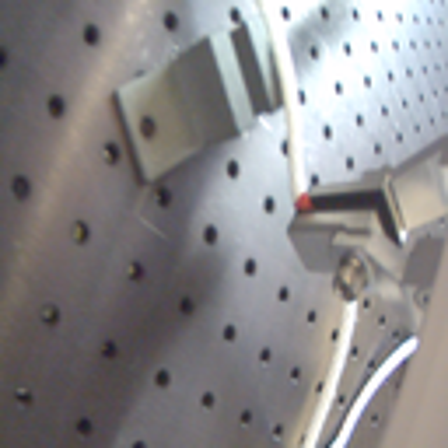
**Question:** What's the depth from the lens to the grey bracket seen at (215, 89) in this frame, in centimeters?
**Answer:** about 13cm

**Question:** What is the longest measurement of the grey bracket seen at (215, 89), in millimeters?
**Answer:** about 58mm

